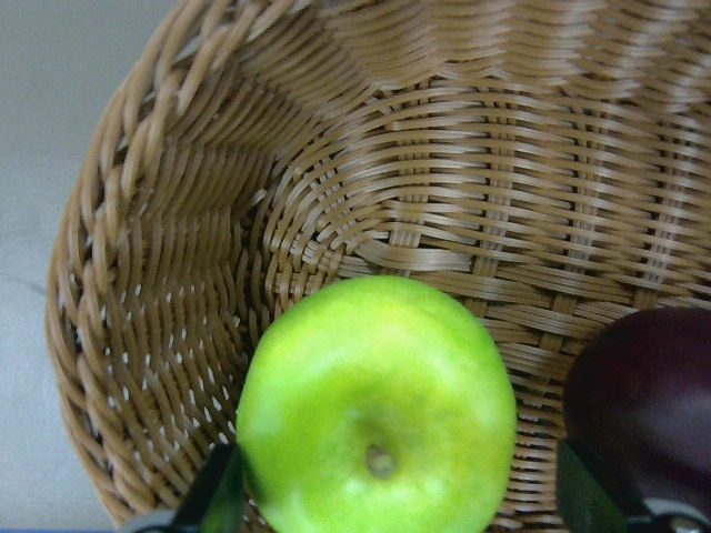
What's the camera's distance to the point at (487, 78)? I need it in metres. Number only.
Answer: 0.183
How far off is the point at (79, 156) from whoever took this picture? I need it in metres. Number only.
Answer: 0.195
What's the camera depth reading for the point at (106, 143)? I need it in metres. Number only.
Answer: 0.127
